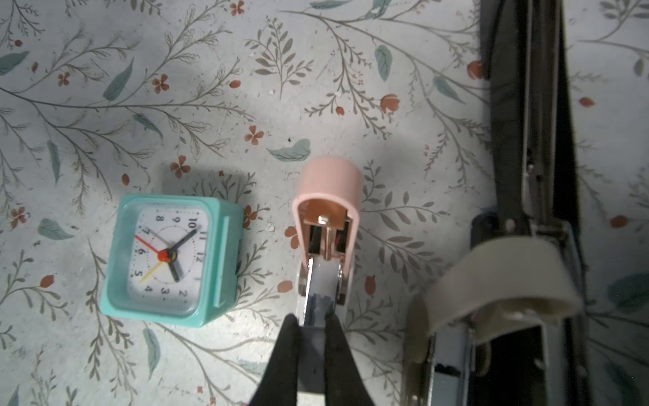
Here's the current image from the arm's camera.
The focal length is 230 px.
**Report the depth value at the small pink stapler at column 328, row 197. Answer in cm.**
6.6 centimetres.

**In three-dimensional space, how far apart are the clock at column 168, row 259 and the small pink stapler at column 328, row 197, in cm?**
9.9 centimetres.

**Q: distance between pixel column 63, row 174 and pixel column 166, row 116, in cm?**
8.9 centimetres.

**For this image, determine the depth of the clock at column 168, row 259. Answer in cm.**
11.7 centimetres.

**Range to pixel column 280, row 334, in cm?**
7.8 centimetres.

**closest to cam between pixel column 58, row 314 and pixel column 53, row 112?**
Pixel column 58, row 314.

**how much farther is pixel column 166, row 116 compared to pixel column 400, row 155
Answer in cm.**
2.6 centimetres.

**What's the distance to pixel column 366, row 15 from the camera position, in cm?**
15.0 centimetres.

